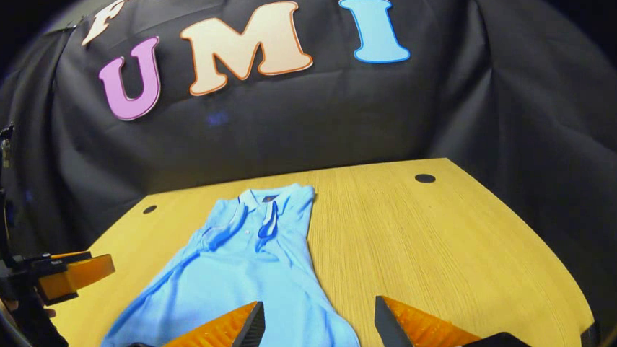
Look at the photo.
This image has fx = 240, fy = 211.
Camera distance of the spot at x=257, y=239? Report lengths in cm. 38.0 cm from the camera.
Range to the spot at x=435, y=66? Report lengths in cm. Depth: 57.2 cm.
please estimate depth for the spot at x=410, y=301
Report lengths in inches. The depth is 9.0 in.
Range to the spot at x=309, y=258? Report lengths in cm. Approximately 32.4 cm.
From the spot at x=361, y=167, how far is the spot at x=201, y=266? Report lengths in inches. ~20.8 in
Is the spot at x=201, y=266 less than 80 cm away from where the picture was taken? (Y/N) Y.
